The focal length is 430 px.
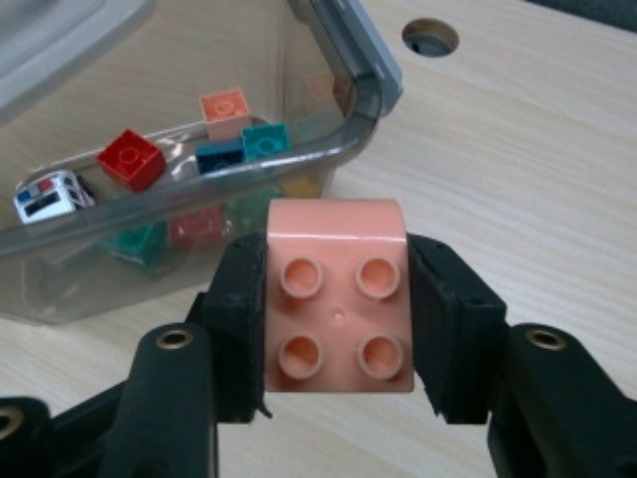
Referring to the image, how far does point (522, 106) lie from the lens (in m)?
0.351

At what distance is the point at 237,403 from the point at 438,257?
0.163 ft

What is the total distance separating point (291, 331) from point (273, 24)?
227 millimetres

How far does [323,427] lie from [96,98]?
0.979 feet

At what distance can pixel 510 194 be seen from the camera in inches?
12.40

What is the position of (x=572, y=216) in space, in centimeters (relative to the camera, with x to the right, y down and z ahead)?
(17.7, -1.6, 31.0)

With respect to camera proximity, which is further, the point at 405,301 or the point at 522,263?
the point at 522,263

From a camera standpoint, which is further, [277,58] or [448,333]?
[277,58]

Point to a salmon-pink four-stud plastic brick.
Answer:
(337, 297)

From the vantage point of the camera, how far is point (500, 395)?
0.246 ft

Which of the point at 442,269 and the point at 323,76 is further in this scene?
the point at 323,76

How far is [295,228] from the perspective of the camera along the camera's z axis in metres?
0.101

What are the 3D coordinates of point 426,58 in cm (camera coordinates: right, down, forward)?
(9.1, -15.2, 37.0)

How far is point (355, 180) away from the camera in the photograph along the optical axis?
1.029ft

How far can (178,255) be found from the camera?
0.720 feet

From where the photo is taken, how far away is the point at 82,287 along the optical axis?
0.213 meters

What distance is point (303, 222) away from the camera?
103 millimetres

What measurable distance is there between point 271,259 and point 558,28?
41.7 cm
